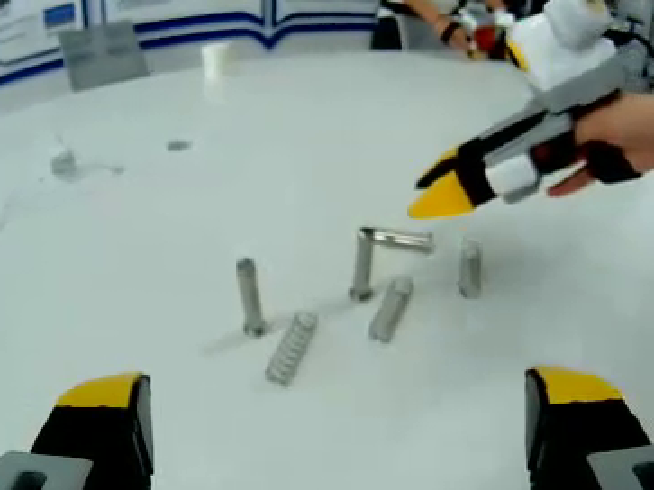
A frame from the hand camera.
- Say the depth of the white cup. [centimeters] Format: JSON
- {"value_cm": 85.8}
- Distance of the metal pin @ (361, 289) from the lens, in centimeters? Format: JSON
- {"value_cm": 26.8}
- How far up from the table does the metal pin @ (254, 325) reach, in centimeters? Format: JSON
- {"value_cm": 5.8}
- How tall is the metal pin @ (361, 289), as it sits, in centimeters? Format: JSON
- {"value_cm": 5.7}
